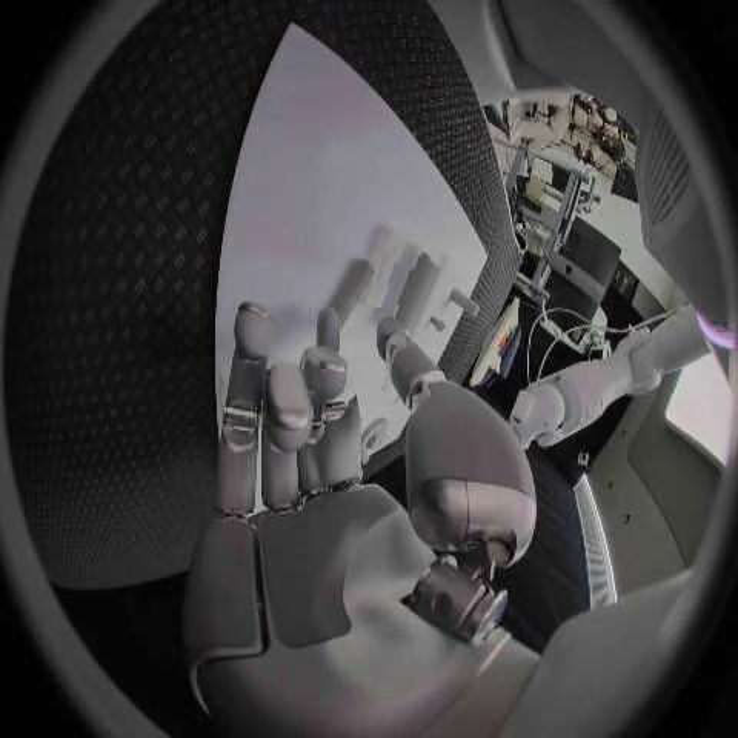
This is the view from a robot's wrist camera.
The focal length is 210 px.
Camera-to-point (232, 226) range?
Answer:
8.9 cm
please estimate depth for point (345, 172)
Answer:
11.1 cm
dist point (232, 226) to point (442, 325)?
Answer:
24.4 cm
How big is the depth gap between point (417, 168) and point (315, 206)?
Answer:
2.6 cm
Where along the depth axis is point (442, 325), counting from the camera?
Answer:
25.8 cm
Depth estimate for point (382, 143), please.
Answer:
11.2 cm
